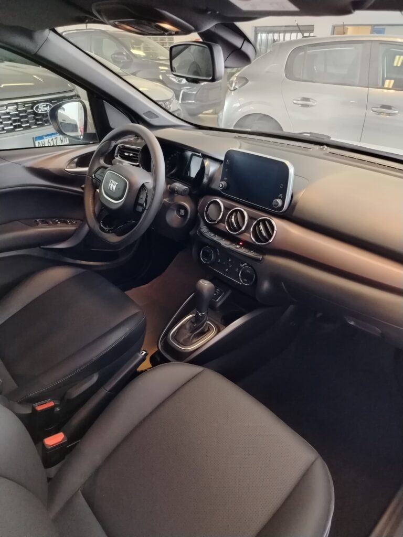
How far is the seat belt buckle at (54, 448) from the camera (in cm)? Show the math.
Edges: (54, 433), (54, 466)
Actual size ≈ 6.5 cm
Size in pixels = 466 - 433 = 33 px
Focal length ≈ 370 px
Depth = focal length × actual size / size in pixels = 370 × 6.5 / 33 = 72.9 cm
